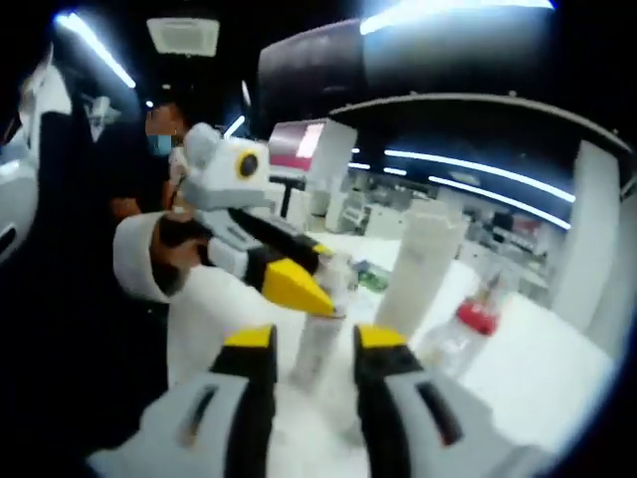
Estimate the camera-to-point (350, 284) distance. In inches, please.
Approximately 6 inches.
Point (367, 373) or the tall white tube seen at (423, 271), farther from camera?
The tall white tube seen at (423, 271).
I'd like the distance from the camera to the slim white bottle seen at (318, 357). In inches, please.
Approximately 6 inches.
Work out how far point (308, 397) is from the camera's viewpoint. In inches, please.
Approximately 6 inches.
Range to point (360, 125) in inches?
Approximately 181 inches.
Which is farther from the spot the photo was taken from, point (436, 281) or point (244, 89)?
Point (244, 89).
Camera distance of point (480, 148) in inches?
Approximately 114 inches.
